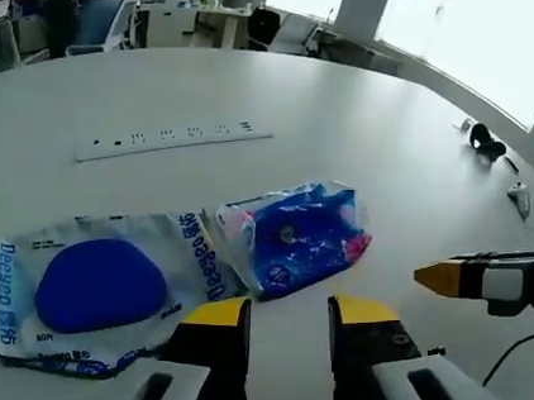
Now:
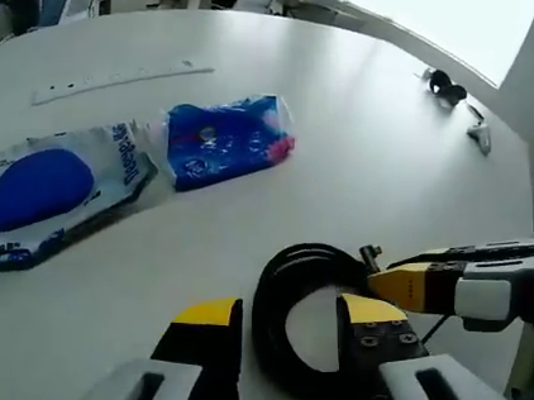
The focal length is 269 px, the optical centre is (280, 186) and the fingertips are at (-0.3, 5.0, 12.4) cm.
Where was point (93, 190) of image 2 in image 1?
[169, 299]
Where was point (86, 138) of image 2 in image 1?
[148, 226]
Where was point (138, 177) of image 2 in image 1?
[226, 294]
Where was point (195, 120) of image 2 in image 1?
[275, 220]
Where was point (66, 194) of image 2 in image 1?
[137, 302]
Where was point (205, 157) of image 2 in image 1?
[288, 263]
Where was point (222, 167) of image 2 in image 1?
[305, 274]
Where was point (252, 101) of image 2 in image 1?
[328, 193]
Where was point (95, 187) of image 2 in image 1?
[171, 296]
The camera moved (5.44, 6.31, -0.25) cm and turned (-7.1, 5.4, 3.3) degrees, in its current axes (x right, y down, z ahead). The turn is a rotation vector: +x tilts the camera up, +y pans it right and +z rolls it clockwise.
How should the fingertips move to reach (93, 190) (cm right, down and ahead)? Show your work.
Same point in image 1: (169, 299)
Lens distortion: too large to triangulate
Depth by eye ~ 17.4 cm
Right of the camera ~ -14.8 cm
Down from the camera ~ 0.3 cm
Offset = (right, down, depth) - fingertips = (-14.8, 0.3, 17.4) - (-0.3, 5.0, 12.4) = (-14.5, -4.7, 5.0) cm
Between the fingers? no
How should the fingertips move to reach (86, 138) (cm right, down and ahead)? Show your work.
Same point in image 1: (148, 226)
Lens distortion: too large to triangulate
Depth by eye ~ 20.5 cm
Right of the camera ~ -18.7 cm
Down from the camera ~ -4.6 cm
Offset = (right, down, depth) - fingertips = (-18.7, -4.6, 20.5) - (-0.3, 5.0, 12.4) = (-18.4, -9.6, 8.1) cm
Between the fingers? no
